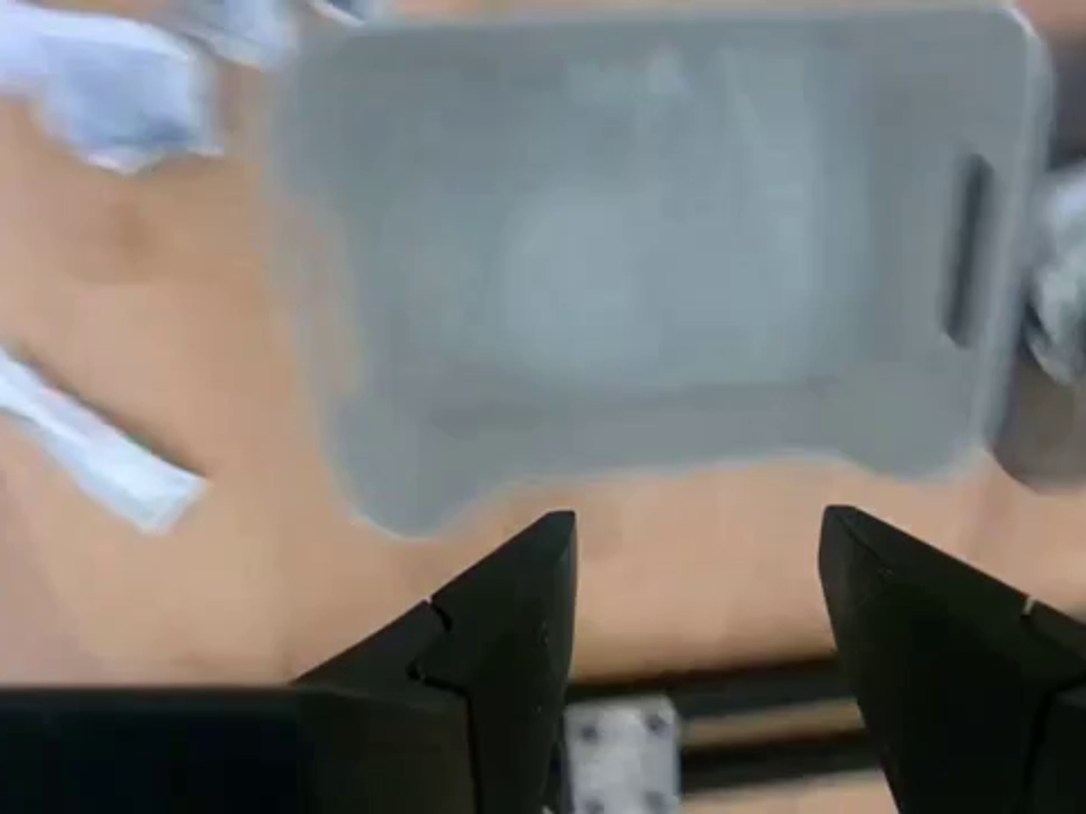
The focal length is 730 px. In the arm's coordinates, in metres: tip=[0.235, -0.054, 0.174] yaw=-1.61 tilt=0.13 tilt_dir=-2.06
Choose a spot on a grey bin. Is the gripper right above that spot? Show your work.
Grey bin: at (654, 229)
Going straight down, the gripper lands at: (599, 271)
Error right in the picture: about 0.020 m
Error up in the picture: about 0.015 m
Picture right, in the arm's axes = (cos(yaw), sin(yaw)) = (cos(-1.61), sin(-1.61)) = (-0.039, -0.999)
Picture up, in the arm's axes = (-sin(yaw), cos(yaw)) = (0.999, -0.039)
Move = error right * picture right + error up * picture up = 0.020 * (-0.039, -0.999) + 0.015 * (0.999, -0.039) = (0.014, -0.021) m
New position = tip + move = (0.235, -0.054) + (0.014, -0.021) = (0.249, -0.075) m
Distance to move = sqrt(0.014^2 + (-0.021)^2) = 0.025 m
Lined up (within 0.02 m)? 0.025 >= 0.02, so no
